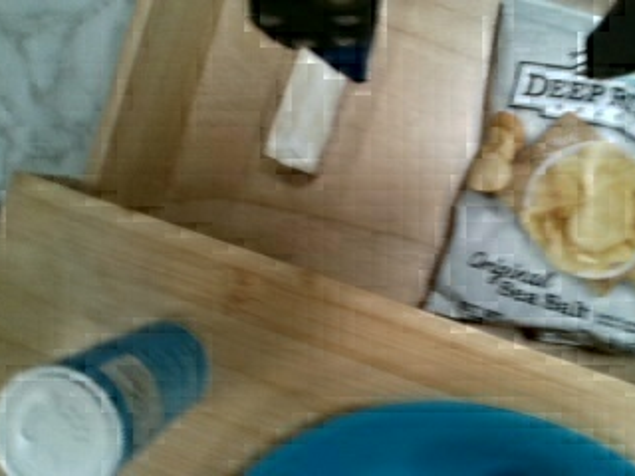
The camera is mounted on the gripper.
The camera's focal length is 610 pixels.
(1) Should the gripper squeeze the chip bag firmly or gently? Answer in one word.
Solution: Gently
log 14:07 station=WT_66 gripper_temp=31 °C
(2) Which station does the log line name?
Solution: The log line names station WT_66.
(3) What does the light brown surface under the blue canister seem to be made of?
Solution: It seems to be made of wood.
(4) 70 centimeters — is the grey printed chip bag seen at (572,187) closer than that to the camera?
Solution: yes
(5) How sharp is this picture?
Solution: Blurry and low resolution
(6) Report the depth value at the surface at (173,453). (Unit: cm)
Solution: Roughly 28.5 centimeters.
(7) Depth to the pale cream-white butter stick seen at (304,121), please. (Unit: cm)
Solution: Somewhere near 34.0 centimeters.
